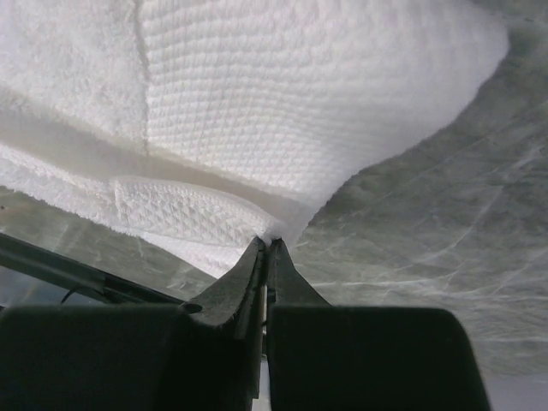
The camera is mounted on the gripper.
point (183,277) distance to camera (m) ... 0.281
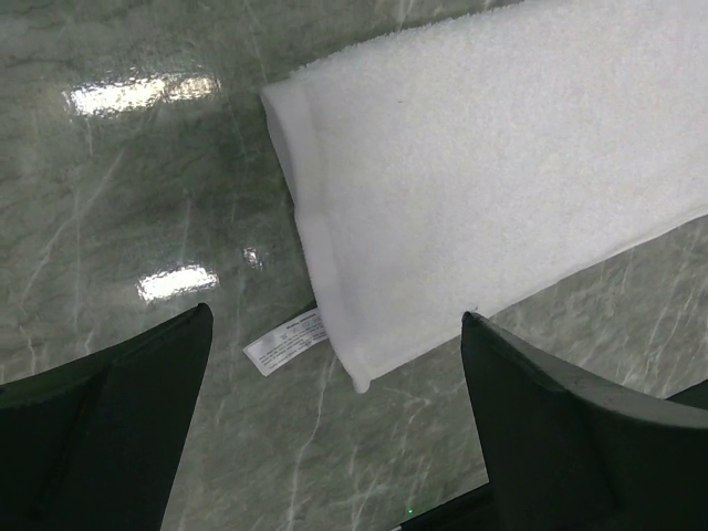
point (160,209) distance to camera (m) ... 0.236
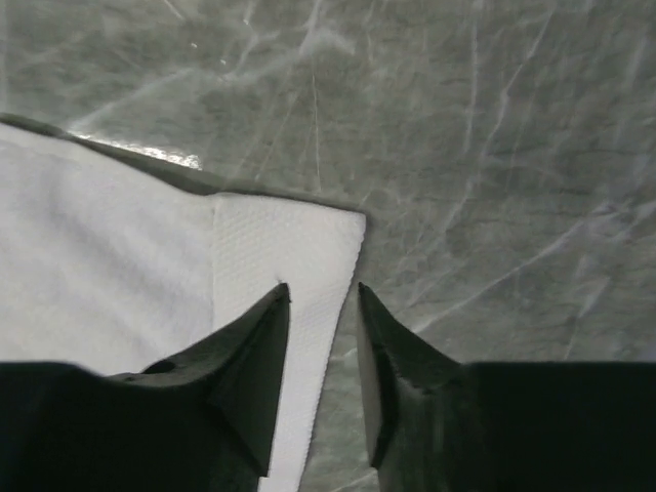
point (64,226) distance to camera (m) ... 0.216
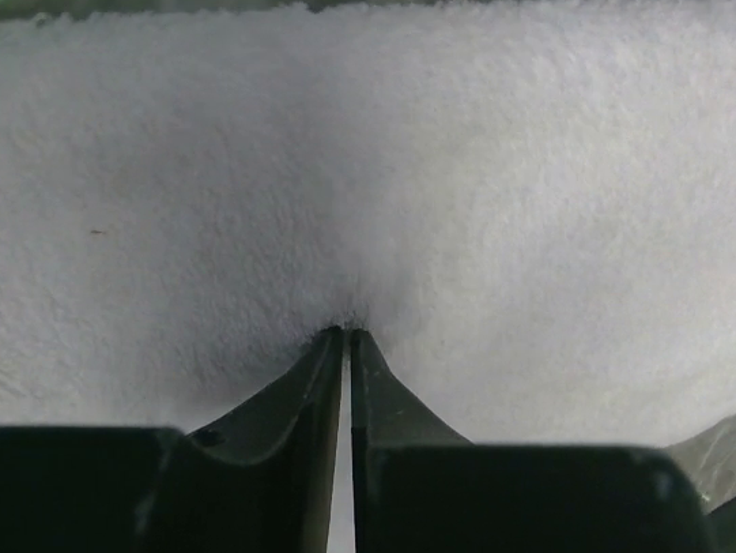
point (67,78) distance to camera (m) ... 0.096
